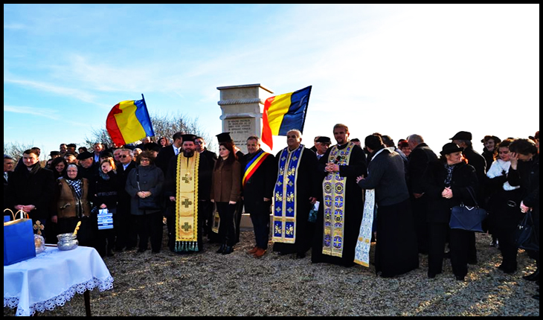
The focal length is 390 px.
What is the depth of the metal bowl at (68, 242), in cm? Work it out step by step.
Edges: (57, 242), (78, 242)
Real size ≈ 21.9 cm
Apparent size = 78 − 57 = 21 px
Depth = focal length × real size ÷ apparent size = 390 × 21.9 ÷ 21 = 406.7 cm
